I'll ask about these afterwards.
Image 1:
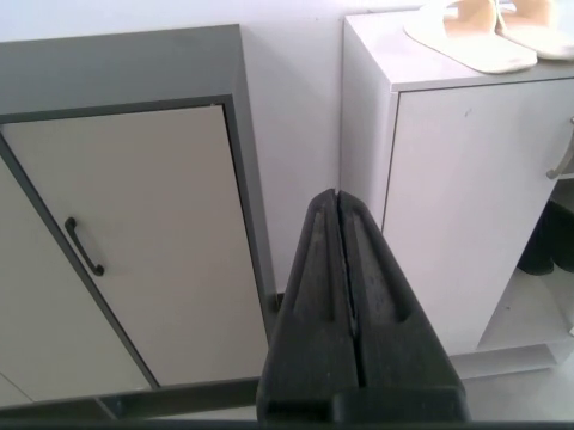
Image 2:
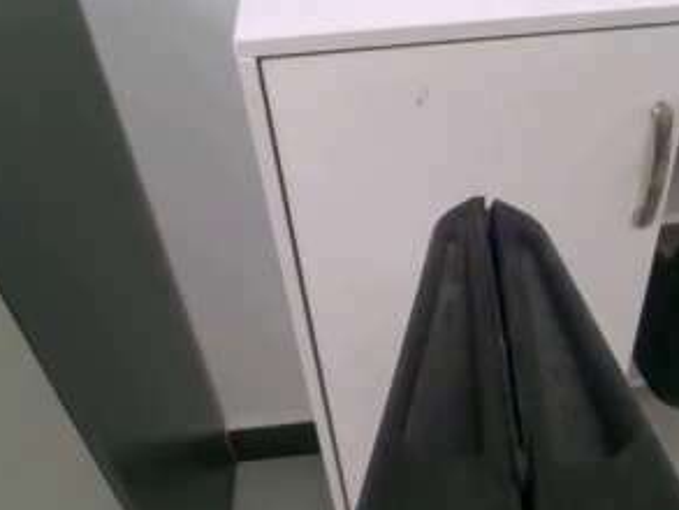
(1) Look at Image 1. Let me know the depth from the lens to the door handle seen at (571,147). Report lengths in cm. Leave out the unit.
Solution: 51.4
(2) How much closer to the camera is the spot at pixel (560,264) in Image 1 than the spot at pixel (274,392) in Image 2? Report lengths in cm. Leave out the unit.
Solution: 32.9
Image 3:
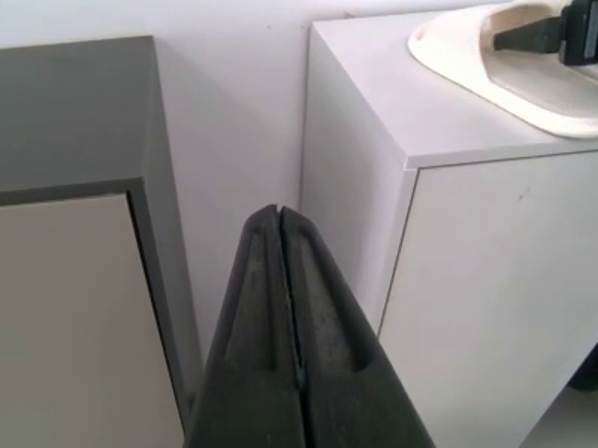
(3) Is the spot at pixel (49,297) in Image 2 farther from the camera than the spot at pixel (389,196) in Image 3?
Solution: Yes.
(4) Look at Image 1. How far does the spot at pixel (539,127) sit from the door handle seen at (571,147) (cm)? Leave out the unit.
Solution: 6.2
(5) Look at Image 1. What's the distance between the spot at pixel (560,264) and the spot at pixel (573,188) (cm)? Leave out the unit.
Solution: 21.4
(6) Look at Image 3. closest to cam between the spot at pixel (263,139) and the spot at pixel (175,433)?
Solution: spot at pixel (175,433)
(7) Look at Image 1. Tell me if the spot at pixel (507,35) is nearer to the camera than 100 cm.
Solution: Yes.
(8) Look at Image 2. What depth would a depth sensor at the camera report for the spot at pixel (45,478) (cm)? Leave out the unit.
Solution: 70.3
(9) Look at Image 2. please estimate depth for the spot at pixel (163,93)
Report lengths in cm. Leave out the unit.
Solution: 78.4
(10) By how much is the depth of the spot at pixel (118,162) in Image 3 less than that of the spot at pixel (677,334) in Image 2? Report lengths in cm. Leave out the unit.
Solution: 41.4
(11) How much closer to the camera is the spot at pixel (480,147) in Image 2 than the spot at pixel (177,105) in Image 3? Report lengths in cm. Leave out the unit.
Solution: 12.5
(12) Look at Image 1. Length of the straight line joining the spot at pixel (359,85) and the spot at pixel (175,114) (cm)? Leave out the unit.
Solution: 29.7
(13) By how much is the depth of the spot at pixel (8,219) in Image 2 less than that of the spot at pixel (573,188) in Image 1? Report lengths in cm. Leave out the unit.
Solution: 29.1
